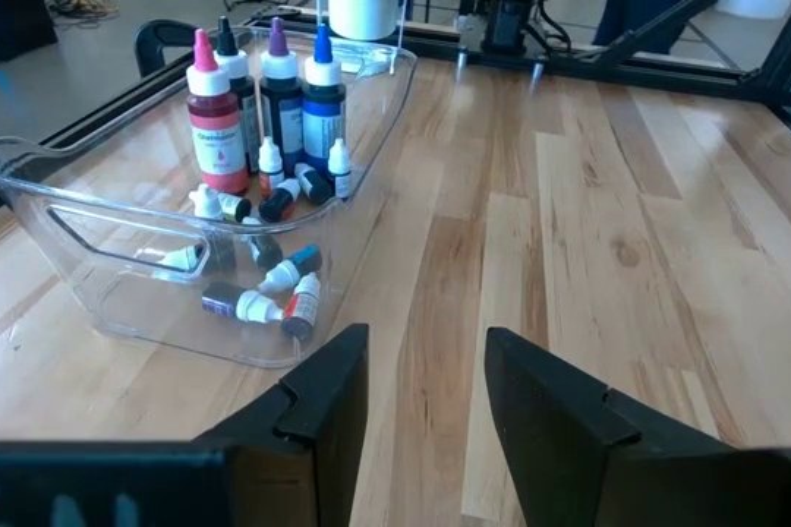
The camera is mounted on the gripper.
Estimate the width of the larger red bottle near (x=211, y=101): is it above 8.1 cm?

no

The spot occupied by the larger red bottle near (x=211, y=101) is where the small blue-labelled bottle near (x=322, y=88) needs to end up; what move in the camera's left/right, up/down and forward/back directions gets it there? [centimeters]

left 7.5 cm; down 1.8 cm; back 2.5 cm

